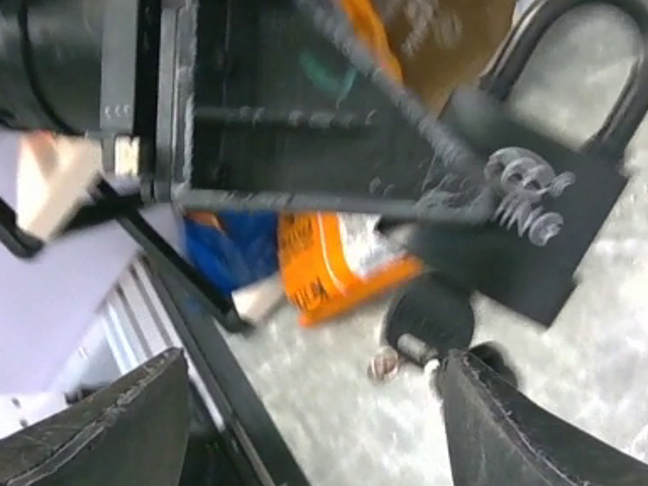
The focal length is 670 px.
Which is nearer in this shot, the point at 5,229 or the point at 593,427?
the point at 593,427

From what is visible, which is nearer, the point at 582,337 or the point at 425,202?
the point at 425,202

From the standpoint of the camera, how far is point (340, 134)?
0.589ft

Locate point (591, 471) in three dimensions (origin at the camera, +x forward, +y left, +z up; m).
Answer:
(0.078, -0.032, -0.028)

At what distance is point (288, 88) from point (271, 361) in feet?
1.443

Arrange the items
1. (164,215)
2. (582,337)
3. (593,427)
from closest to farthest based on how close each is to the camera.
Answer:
1. (593,427)
2. (582,337)
3. (164,215)

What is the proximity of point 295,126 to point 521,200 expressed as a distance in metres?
0.063

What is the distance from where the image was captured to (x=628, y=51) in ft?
1.544

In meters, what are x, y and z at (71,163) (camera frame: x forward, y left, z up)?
(0.453, 0.169, 0.053)

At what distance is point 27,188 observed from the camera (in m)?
0.476

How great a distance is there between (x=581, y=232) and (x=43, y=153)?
0.412m

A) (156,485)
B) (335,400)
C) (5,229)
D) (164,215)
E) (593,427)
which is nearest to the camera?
(156,485)

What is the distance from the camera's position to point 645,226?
416mm

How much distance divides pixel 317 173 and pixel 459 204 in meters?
0.039

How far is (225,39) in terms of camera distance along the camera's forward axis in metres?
0.184

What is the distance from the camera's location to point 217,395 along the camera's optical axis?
627 millimetres

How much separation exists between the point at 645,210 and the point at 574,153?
28.9 cm

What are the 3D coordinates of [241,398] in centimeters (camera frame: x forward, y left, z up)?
(60.5, 7.6, -14.3)

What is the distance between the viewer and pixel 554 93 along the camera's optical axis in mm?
499

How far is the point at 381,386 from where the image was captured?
50.5 centimetres

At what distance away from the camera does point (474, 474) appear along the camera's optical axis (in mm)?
111

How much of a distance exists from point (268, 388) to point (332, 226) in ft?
0.545

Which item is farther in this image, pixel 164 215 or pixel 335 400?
pixel 164 215
